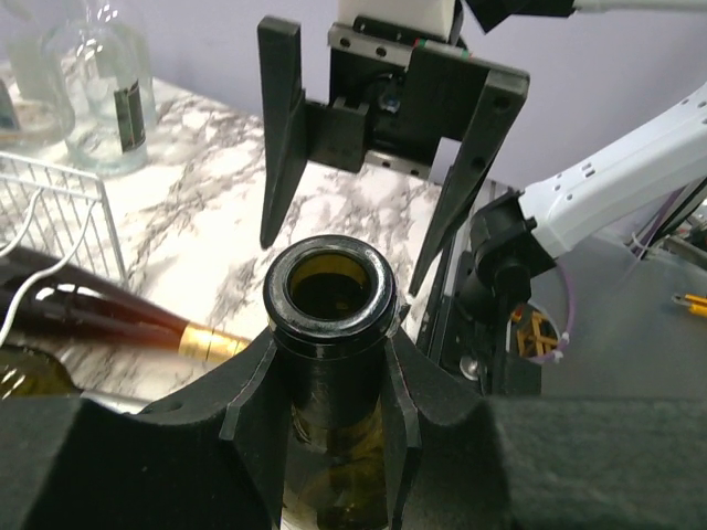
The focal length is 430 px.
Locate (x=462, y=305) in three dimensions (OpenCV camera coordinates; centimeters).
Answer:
(12.3, 4.1, 50.9)

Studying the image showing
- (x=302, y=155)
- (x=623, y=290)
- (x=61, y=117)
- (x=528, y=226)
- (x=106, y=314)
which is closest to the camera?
(x=302, y=155)

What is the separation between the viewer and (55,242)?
0.462m

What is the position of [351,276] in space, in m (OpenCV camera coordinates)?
(-0.001, 0.002, 0.111)

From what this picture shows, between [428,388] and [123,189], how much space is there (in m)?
0.566

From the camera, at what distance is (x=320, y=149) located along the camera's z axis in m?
0.289

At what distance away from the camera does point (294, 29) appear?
0.215 metres

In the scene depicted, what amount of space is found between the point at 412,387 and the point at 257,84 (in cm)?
76.0

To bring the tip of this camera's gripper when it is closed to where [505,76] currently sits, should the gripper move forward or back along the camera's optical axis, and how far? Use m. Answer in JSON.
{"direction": "forward", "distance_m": 0.060}

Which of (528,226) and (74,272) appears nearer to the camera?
(74,272)

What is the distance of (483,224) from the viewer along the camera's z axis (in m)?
0.450

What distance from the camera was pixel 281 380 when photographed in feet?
0.291

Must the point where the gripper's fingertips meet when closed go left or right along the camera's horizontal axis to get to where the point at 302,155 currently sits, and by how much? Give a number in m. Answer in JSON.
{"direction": "left", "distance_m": 0.029}

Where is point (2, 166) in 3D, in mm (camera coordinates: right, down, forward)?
(-432, -127, 521)

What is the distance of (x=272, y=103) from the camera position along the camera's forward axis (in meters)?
0.238

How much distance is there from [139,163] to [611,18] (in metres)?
0.640

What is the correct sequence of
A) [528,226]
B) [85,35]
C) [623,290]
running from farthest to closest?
[623,290] → [85,35] → [528,226]

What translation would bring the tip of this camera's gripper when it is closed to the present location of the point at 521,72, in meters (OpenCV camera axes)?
(0.087, -0.116, 0.061)

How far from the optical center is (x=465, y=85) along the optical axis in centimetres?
22.5

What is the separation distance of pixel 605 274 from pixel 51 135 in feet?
2.629

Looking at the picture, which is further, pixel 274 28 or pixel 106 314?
pixel 106 314

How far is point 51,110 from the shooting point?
564 millimetres

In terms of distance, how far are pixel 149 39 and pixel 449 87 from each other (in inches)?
28.65

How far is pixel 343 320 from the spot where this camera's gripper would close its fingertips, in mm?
56

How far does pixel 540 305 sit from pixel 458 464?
58.3 centimetres

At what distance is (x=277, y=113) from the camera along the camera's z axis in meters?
0.239

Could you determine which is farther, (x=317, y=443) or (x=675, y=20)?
(x=675, y=20)
